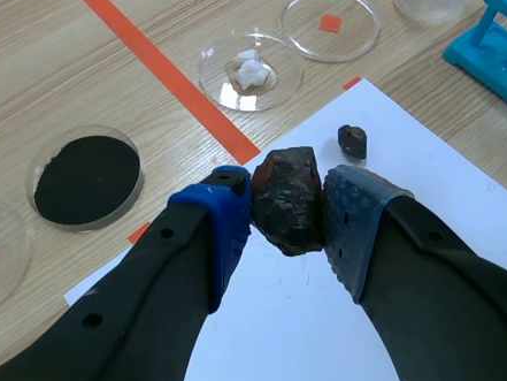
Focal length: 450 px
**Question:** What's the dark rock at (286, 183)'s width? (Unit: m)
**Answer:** 0.022m.

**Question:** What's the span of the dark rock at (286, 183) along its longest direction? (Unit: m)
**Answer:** 0.034m.

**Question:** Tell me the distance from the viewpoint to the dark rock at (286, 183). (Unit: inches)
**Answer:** 5.5in.

